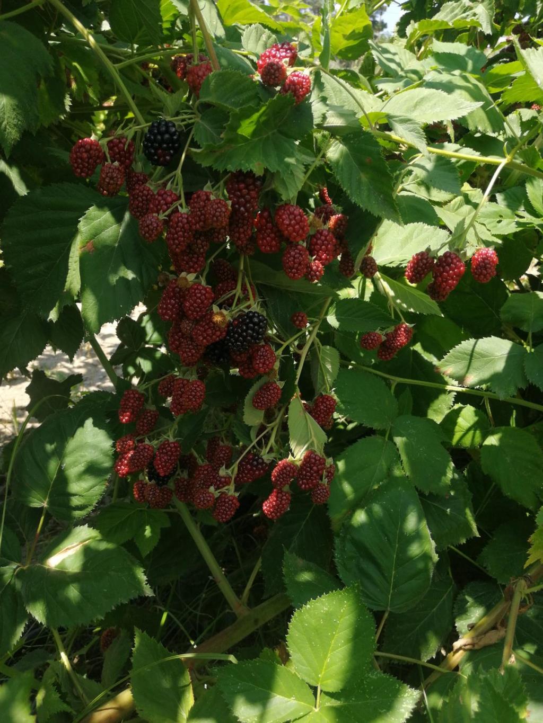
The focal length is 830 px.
Judging from the image, how far is point [423, 435] from the unripe red blackberry at [446, 275]?
I'd say 89 millimeters.
does the camera sit more than 900 millimeters from the unripe red blackberry at [446, 275]
Return a boolean.
False
Find the depth of the cluster of berries at [304, 479].
Somewhere near 394 millimeters.
If I'm looking through this camera, how far away is the ripe black blackberry at [161, 142]?
The ripe black blackberry at [161, 142] sits about 352 millimeters away.
Tell me if the green leaf at [113, 262] is nearer to the camera than 900 millimeters. Return a boolean.
True
